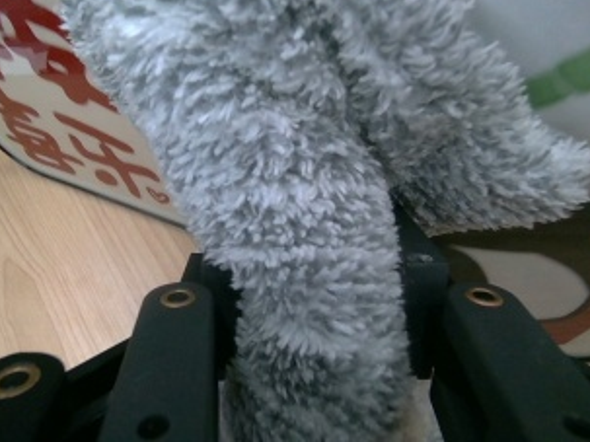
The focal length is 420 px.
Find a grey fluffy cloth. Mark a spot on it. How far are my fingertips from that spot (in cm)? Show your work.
Where the fingertips would meet: at (304, 240), depth ≈ 11.2 cm
Grey fluffy cloth: at (314, 92), depth ≈ 7.0 cm
Forward = object depth − fingertip depth = 7.0 − 11.2 = -4.2 cm
Right of the fingertips ≈ -0.2 cm
Down from the fingertips ≈ -2.8 cm
Total distance = √(forward² + right² + down²) = √((-4.2)² + (-0.2)² + (-2.8)²) = 5.1 cm
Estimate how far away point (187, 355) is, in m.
0.061
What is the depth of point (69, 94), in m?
0.160
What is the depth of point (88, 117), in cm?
16.8
